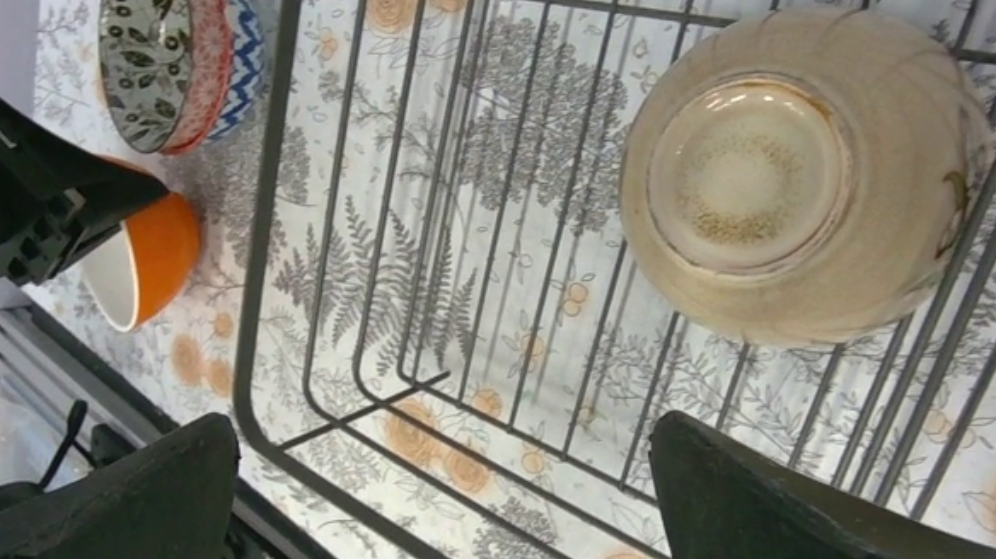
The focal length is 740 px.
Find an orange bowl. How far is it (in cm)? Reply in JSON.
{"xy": [135, 268], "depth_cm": 47.7}
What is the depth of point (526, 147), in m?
0.35
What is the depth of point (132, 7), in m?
0.44
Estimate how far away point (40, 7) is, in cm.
63.3
